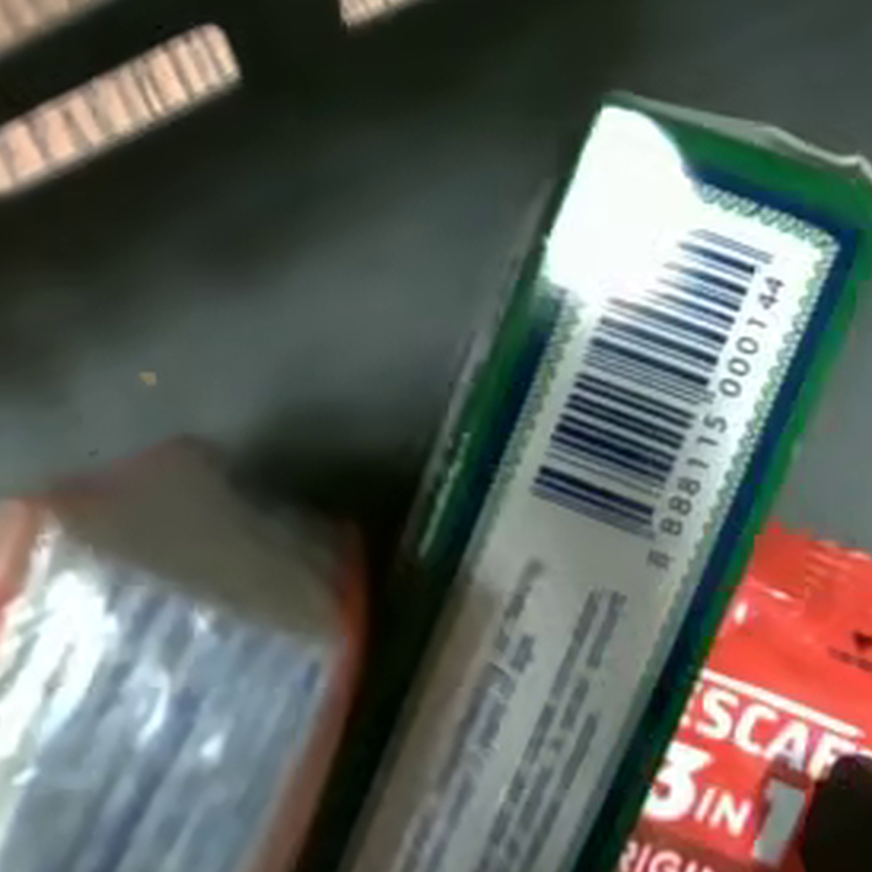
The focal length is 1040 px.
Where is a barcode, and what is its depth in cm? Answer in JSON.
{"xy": [650, 380], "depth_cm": 7.8}
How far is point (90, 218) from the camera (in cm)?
10.6
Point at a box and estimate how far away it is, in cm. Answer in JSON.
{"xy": [488, 733], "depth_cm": 8.1}
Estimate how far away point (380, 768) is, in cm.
8.1
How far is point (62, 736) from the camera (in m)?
0.060
